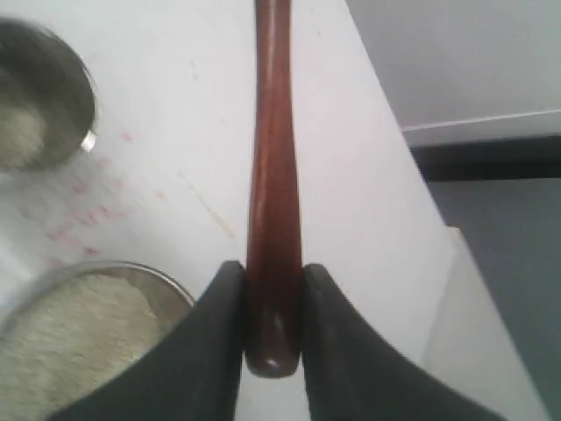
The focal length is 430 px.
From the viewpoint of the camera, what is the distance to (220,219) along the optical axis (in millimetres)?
373

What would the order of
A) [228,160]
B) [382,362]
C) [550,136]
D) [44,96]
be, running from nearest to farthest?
[382,362] < [44,96] < [228,160] < [550,136]

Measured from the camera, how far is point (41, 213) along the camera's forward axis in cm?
27.1

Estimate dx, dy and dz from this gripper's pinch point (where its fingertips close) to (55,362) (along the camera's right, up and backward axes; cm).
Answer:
(-12.1, -5.7, -11.2)

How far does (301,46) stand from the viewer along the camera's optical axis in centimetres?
46.7

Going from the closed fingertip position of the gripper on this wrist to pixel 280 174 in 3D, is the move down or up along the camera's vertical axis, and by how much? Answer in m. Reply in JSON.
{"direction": "up", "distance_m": 0.039}

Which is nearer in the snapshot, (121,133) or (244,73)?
(121,133)

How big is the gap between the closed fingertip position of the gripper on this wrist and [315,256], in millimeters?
343

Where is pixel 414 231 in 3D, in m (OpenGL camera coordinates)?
(0.192, -0.056, -0.618)

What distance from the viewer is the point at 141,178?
32.4cm

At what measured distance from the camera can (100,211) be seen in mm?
298

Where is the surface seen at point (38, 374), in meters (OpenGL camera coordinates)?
(-0.125, -0.095, -0.227)

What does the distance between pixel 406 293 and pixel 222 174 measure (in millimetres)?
341

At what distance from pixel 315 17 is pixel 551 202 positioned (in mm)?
712

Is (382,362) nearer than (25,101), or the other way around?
(382,362)

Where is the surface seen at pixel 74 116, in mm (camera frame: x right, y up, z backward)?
(-105, 39, -222)

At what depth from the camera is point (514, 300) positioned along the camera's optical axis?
1.069 m

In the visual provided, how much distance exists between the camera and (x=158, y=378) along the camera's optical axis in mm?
65

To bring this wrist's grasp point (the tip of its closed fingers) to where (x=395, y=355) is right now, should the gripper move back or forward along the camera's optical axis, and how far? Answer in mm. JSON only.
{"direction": "back", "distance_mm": 43}

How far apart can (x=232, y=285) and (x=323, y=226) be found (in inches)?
14.81

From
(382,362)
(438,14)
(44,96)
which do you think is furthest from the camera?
(438,14)

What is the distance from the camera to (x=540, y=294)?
102.0 centimetres

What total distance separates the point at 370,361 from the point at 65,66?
0.690ft

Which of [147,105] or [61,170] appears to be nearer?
[61,170]

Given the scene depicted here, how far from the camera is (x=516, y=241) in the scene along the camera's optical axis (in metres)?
0.993

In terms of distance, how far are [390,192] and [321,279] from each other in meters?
0.490

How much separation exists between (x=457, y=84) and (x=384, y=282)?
0.564m
